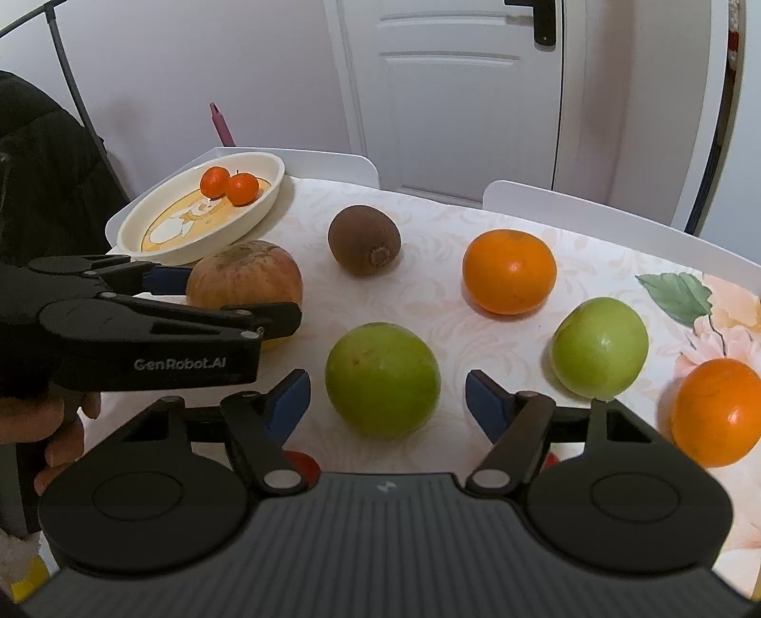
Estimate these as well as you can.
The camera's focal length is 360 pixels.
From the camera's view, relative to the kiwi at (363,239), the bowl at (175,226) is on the left.
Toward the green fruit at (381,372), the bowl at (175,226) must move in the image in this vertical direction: down.
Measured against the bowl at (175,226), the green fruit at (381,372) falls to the right in the image.
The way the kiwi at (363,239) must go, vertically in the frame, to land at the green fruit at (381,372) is down.
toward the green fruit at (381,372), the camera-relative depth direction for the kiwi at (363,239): closer
